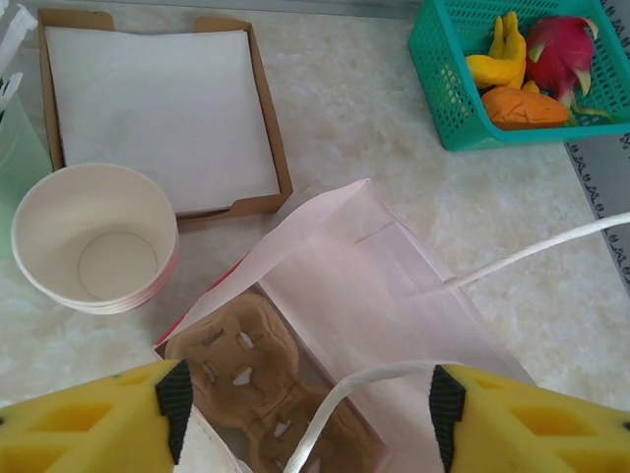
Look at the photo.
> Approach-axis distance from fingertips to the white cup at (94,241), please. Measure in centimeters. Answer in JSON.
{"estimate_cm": 21.5}
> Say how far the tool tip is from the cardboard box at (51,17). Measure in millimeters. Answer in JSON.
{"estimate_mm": 441}
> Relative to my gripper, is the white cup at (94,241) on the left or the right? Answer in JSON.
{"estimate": "left"}
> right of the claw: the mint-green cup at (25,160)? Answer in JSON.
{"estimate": false}
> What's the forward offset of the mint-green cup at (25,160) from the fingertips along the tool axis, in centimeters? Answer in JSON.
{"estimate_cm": 18.8}
